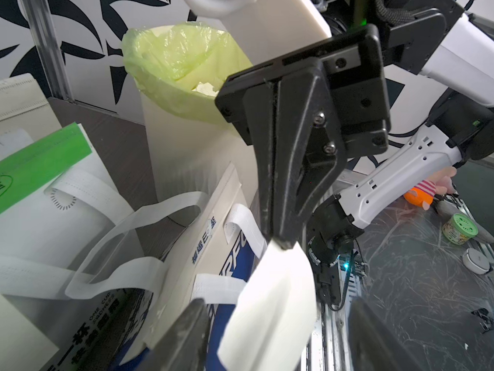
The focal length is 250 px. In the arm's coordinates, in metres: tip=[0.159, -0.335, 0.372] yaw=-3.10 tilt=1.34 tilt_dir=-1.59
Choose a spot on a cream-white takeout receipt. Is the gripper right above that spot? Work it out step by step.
Cream-white takeout receipt: pixel (268, 315)
Going straight down, the gripper lands at: (272, 314)
Offset right in the picture ≈ -0.001 m
Offset up in the picture ≈ 0.000 m
Picture right, in the arm's axes = (cos(yaw), sin(yaw)) = (cos(-3.10), sin(-3.10)) = (-0.999, -0.042)
Picture up, in the arm's axes = (-sin(yaw), cos(yaw)) = (0.042, -0.999)
Move = offset right × picture right + offset up × picture up = -0.001 × (-0.999, -0.042) + 0.000 × (0.042, -0.999) = (0.001, 0.000) m
Target = tip + move = (0.159, -0.335) + (0.001, 0.000) = (0.160, -0.335) m
Distance to move = √(0.001² + 0.000²) = 0.001 m
Lined up (within 0.02 m)? 0.001 < 0.02, so yes
